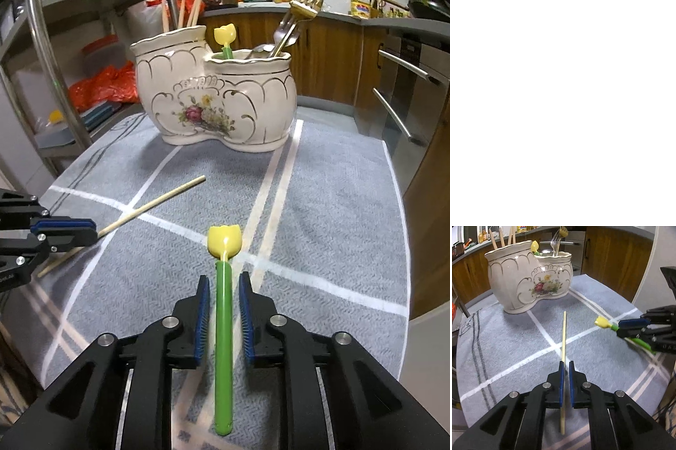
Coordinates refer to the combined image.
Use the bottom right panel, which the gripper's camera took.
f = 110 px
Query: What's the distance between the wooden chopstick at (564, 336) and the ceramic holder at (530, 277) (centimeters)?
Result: 11.2 centimeters.
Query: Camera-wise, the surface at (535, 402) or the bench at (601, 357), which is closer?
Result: The surface at (535, 402).
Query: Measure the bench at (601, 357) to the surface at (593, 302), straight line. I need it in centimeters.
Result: 13.4 centimeters.
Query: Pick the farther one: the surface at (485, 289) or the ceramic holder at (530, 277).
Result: The surface at (485, 289).
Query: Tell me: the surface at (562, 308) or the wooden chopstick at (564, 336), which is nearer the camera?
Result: The wooden chopstick at (564, 336).
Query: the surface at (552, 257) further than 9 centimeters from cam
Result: Yes.
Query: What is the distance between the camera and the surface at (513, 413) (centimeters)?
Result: 4.8 centimeters.
